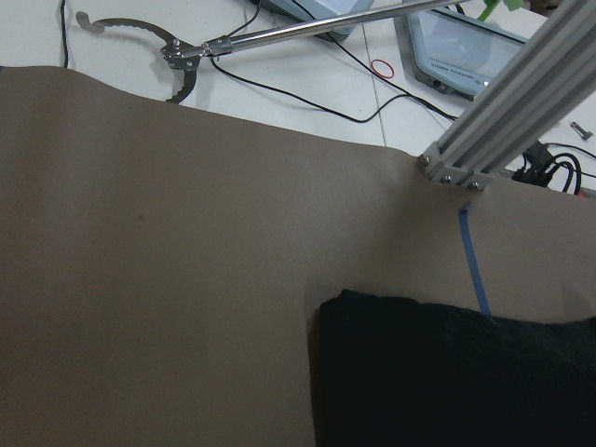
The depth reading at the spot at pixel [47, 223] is 27.4 centimeters.
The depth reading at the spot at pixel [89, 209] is 28.8 centimeters.
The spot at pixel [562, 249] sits 43.7 centimeters from the camera.
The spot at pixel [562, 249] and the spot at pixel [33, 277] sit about 46.1 centimeters from each other.
